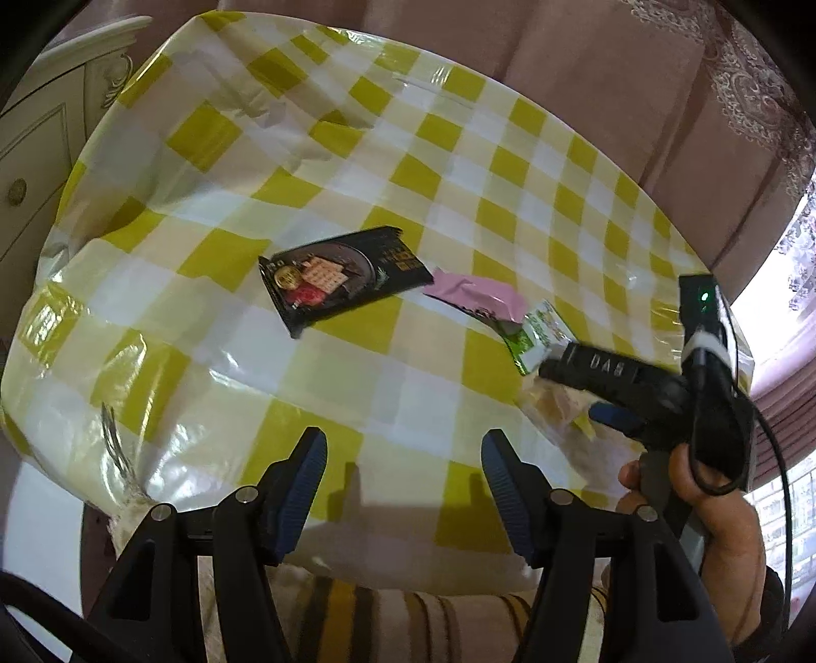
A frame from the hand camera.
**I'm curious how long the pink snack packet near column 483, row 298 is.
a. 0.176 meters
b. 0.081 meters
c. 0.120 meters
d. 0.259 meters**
b

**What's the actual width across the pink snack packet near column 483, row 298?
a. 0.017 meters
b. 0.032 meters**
b

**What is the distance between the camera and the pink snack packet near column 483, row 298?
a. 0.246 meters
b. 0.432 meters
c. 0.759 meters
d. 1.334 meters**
a

